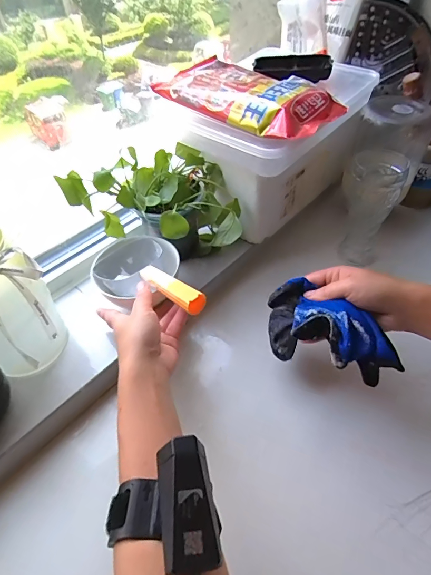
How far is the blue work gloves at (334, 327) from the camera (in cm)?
39.5
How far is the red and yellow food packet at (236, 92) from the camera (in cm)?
45.8
